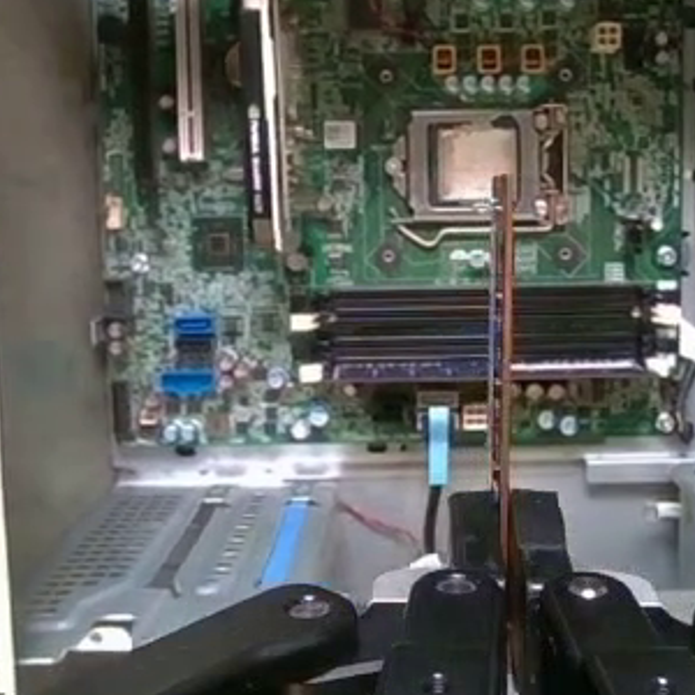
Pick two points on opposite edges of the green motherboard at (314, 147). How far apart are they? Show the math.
Real size ≈ 24.3 cm
Edge pixels: (103, 147), (679, 147)
Size in the image = 679 - 103 = 576 px
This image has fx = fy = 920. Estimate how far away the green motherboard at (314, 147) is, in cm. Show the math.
Distance = focal length * real size / size in the image = 920 * 24.3 / 576 = 38.8 cm
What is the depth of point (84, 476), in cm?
36.4
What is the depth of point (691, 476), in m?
0.396
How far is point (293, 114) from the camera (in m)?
0.385
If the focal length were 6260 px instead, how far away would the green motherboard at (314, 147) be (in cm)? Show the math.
Distance = focal length * real size / size in the image = 6260 * 24.3 / 576 = 264.1 cm
